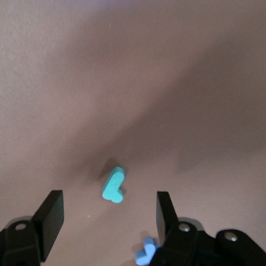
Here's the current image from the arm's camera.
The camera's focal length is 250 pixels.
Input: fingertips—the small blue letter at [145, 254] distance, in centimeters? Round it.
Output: The small blue letter at [145, 254] is 8 cm away.
